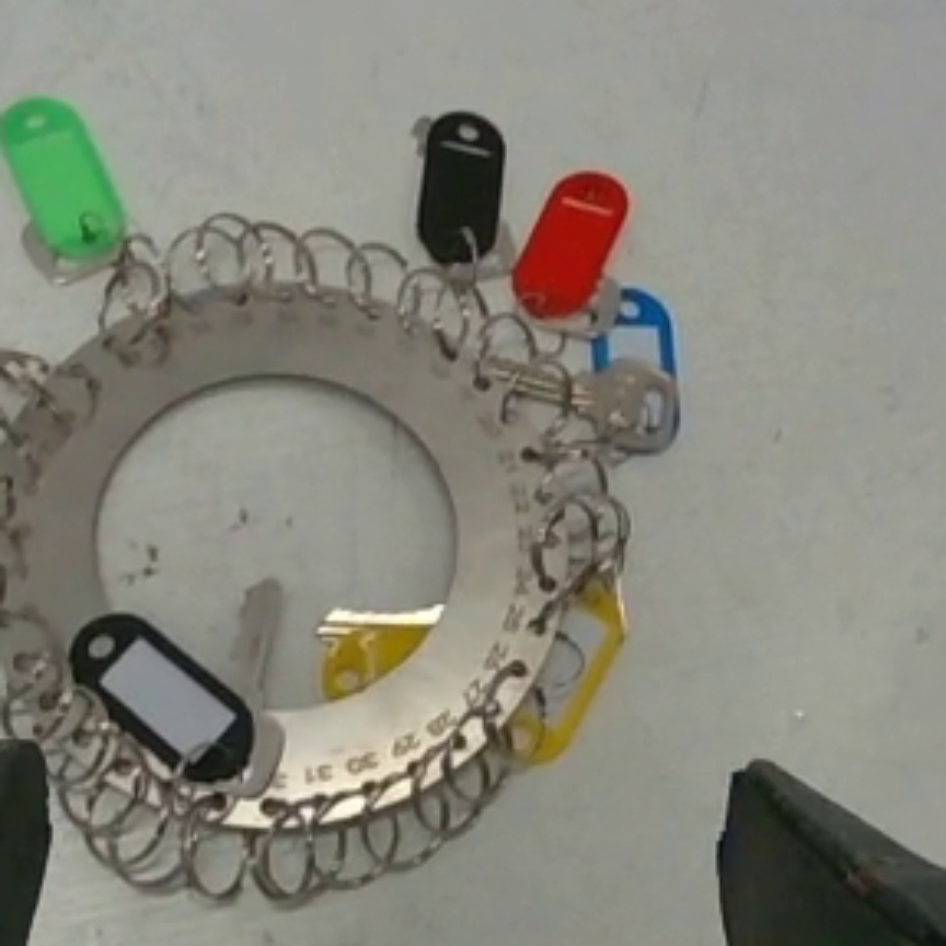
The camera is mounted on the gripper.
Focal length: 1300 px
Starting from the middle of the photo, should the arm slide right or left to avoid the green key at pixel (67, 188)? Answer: Right.
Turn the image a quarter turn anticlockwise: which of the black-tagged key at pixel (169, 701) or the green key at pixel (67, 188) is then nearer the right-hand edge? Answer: The black-tagged key.
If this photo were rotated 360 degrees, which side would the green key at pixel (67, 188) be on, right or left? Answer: Left.
